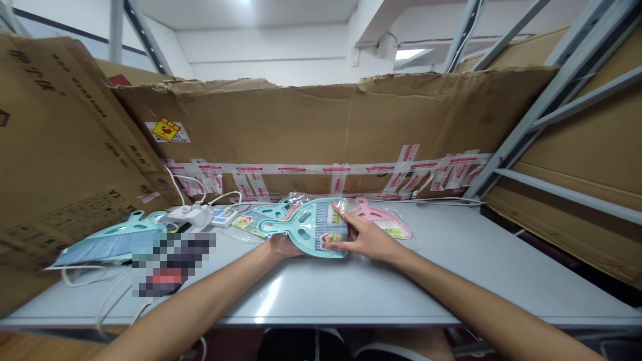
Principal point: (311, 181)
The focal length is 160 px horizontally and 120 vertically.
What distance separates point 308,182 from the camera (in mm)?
545

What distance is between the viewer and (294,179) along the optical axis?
0.529 metres

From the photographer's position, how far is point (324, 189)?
22.50 inches

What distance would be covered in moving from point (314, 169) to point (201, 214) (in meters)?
0.378

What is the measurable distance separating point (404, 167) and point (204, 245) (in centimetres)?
63.3

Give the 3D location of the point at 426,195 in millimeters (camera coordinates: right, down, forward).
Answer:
(428, 69, 593)

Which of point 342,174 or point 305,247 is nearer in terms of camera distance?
point 305,247

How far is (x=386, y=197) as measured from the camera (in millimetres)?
603

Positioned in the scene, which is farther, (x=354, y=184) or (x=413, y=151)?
(x=354, y=184)

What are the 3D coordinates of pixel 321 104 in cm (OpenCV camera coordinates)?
(2.4, -23.4, 36.8)

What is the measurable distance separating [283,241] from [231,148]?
1.164 ft

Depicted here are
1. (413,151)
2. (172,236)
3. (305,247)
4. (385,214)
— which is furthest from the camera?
(385,214)

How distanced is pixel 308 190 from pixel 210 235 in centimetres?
33.6

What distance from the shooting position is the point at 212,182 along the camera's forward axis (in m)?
0.552

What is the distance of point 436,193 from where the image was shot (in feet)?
1.932

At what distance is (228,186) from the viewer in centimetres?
56.7

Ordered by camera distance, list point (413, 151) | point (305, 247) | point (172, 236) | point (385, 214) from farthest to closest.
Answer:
point (385, 214), point (413, 151), point (172, 236), point (305, 247)

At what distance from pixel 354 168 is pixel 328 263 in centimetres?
33.2

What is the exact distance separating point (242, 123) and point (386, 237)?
1.557 feet

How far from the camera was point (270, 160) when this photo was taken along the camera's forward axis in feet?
1.541

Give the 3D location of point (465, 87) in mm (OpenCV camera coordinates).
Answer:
(335, -271, 347)

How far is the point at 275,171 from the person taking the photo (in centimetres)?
49.3
